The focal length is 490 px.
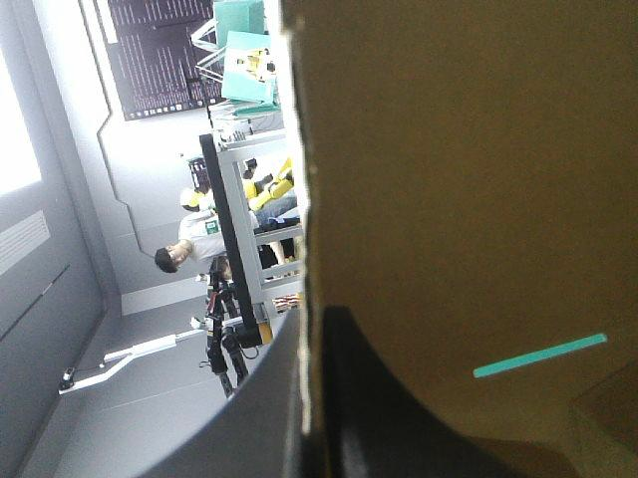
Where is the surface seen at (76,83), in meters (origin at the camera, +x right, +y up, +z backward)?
(-2.348, 1.298, -4.895)

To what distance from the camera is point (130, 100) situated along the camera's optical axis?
502.3 centimetres

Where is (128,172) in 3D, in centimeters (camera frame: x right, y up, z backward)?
(-195.6, 44.0, -518.5)

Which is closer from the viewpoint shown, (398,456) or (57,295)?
(398,456)

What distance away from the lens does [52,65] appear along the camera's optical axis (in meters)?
4.803

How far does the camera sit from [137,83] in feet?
16.368

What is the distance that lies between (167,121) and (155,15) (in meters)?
1.028

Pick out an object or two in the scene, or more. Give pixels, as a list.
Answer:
- box wall (450, 179)

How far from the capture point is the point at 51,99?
483.2 centimetres

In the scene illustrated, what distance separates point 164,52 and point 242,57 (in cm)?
299.4

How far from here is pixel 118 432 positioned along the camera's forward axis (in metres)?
3.770

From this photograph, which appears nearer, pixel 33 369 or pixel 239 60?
pixel 239 60

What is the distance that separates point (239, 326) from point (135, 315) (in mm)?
3974

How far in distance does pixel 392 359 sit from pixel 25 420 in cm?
424.9

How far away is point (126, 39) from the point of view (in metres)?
4.872

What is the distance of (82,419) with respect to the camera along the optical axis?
3.956 m

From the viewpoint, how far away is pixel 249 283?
1.864 metres

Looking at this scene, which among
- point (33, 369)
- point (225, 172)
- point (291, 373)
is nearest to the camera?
point (291, 373)
